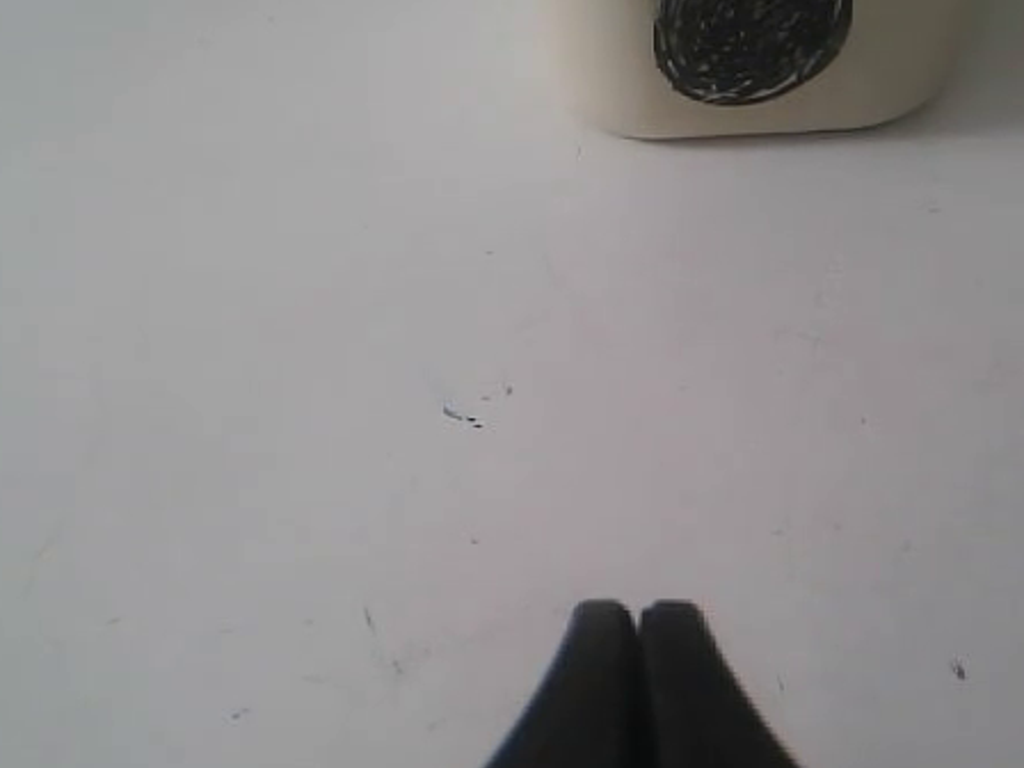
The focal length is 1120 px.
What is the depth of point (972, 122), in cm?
43.1
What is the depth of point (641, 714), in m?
0.09
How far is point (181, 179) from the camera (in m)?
0.42
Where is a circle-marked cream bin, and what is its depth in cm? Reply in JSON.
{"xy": [764, 12], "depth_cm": 38.3}
